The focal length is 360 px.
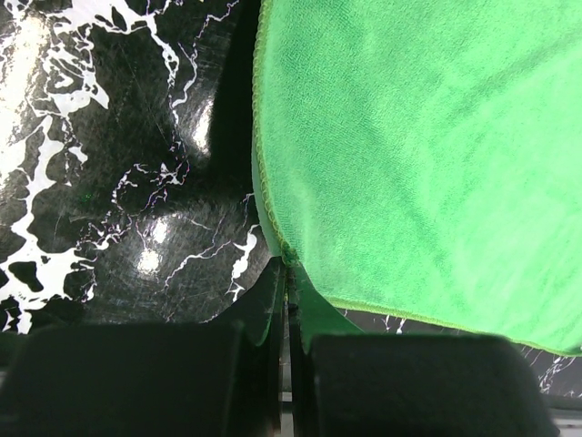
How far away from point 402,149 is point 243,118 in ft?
0.31

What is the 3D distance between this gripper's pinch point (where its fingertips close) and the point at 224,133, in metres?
0.07

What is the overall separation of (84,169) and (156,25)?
68 millimetres

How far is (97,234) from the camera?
0.17m

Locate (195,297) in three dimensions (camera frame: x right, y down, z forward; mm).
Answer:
(-55, 43, 201)

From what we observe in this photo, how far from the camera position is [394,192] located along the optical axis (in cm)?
21.8

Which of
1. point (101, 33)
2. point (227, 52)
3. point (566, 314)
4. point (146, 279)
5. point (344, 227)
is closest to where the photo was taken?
point (101, 33)

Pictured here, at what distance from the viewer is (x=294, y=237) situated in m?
0.18

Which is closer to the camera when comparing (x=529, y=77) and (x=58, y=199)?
(x=58, y=199)

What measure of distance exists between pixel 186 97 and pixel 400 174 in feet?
0.42

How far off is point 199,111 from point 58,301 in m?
0.12

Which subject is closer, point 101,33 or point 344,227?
point 101,33

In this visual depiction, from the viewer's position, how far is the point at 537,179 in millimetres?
272

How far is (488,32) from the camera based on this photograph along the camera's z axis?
20.4 cm

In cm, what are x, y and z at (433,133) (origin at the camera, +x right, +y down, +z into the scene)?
(8.5, -5.4, 21.4)

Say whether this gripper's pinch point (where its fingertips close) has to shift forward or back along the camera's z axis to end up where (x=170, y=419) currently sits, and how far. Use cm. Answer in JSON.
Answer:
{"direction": "back", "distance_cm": 11.4}

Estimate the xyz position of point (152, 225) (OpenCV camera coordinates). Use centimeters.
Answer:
(-6.9, 0.2, 17.5)

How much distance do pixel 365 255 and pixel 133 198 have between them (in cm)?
13.9

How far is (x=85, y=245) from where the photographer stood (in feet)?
0.55

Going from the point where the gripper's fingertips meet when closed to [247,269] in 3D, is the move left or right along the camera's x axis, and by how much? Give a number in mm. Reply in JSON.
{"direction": "left", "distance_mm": 24}

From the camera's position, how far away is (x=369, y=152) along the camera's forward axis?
19.8cm

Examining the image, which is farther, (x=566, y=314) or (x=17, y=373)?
(x=566, y=314)

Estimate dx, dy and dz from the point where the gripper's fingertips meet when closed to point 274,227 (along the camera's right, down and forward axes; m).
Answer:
(-0.007, -0.017, 0.017)

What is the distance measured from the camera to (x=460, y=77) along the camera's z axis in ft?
0.68

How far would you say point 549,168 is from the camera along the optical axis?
0.27 metres

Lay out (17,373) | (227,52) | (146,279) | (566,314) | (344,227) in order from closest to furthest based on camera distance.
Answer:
(17,373), (227,52), (146,279), (344,227), (566,314)

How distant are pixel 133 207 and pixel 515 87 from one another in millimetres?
241
